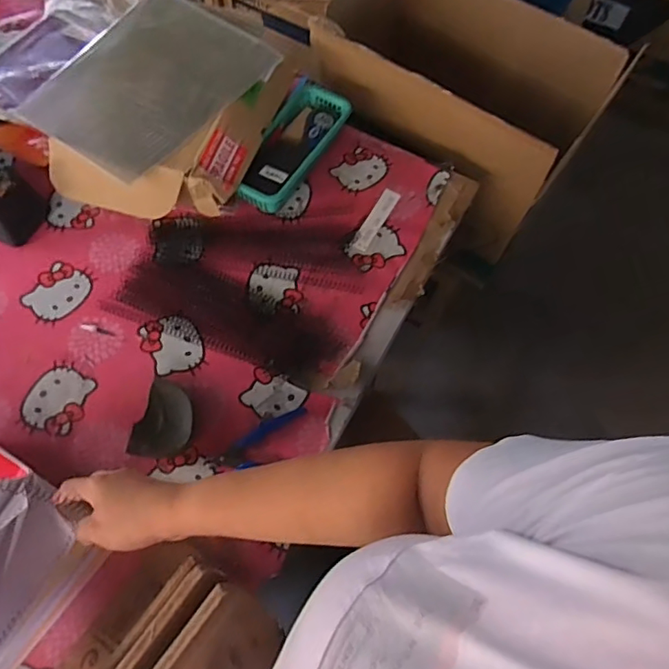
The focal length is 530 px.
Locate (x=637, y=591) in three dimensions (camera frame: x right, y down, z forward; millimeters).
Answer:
(109, 92, 190)

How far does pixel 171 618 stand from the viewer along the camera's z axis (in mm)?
424

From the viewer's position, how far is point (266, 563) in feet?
1.845

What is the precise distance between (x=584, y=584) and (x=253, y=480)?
284 mm

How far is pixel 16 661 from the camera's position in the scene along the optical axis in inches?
19.86

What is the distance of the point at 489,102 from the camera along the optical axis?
1.053 m

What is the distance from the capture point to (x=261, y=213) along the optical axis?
0.758m

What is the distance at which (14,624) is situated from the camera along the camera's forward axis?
0.494m

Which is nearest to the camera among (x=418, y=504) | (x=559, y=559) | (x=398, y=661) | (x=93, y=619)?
(x=559, y=559)

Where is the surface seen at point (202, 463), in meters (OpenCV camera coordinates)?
(-0.150, 0.147, 0.604)

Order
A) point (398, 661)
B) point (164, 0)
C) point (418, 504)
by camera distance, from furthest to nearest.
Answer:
point (164, 0) > point (418, 504) > point (398, 661)

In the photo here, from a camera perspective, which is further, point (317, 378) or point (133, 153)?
point (133, 153)

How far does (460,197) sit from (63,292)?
22.19 inches

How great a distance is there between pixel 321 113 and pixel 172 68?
219 millimetres

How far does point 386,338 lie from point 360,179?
0.870 ft

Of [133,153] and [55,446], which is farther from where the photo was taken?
[133,153]

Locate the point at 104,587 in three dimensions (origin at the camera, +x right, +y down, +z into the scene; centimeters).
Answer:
(-23.6, 26.0, 54.6)

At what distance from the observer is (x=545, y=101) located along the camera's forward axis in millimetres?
958

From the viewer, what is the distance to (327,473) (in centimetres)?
42.3

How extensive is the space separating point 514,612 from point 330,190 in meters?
0.655

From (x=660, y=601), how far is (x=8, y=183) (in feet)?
2.481

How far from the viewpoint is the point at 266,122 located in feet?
2.481

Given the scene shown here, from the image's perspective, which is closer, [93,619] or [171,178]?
[93,619]
